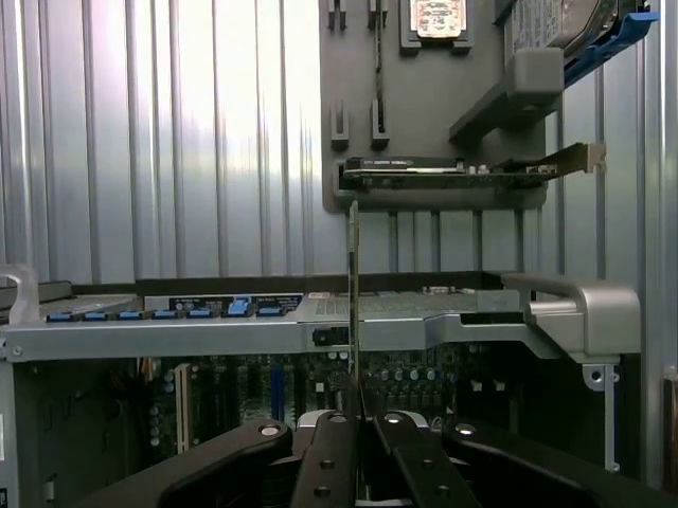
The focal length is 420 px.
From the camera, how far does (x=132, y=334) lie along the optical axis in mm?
219

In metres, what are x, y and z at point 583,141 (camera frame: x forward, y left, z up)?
(0.393, -0.233, 0.112)

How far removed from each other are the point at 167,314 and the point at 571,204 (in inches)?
14.33

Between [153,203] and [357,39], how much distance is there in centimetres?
23.9

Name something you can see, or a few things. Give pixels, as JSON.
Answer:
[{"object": "ram", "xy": [353, 296]}]

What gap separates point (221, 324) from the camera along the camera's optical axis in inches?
8.68

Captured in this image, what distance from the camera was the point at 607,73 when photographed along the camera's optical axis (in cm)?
39.3

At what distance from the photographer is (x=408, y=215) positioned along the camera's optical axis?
0.388 m

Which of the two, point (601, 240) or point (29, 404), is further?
point (601, 240)

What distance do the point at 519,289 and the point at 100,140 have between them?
38.4 centimetres

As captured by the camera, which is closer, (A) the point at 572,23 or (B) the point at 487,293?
(B) the point at 487,293

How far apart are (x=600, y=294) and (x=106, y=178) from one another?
0.401 metres

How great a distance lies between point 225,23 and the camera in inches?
15.06

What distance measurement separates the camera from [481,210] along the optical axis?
38.9cm

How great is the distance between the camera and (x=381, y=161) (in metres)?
0.308

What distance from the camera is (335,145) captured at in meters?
0.368

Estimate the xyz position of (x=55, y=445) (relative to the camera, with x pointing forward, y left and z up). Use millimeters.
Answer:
(257, 176, -116)
